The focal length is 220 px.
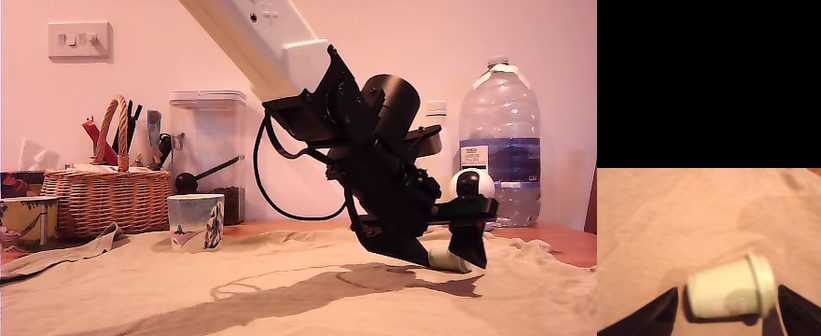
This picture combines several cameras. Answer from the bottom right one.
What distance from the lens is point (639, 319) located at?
0.304ft

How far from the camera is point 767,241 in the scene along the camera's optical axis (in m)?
0.153

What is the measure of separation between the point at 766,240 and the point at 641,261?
84mm

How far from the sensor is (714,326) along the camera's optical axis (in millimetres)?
128

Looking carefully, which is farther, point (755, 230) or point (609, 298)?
point (755, 230)

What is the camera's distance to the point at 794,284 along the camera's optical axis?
141 millimetres

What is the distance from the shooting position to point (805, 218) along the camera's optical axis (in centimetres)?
16.4

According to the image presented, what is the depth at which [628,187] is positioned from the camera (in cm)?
16.7

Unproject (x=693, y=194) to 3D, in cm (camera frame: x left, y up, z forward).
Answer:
(1.1, 4.3, 16.7)

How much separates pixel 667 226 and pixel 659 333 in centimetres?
7.5

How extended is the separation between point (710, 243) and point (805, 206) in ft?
0.268

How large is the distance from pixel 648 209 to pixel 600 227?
0.033 metres

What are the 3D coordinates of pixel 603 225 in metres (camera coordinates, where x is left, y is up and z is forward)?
(0.070, 0.018, 0.152)

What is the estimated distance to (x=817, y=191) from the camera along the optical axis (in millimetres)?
176

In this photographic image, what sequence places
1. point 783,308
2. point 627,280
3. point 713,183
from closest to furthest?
point 783,308
point 627,280
point 713,183

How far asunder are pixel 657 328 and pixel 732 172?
0.132m

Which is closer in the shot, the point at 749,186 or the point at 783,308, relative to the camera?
the point at 783,308

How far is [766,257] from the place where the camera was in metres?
0.148

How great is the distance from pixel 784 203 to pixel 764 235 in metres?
0.035

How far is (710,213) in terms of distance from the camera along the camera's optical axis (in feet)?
0.527

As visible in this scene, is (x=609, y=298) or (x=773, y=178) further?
(x=773, y=178)

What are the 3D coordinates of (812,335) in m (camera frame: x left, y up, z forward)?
(-0.040, -0.033, 0.086)

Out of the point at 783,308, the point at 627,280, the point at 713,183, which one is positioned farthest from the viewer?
the point at 713,183
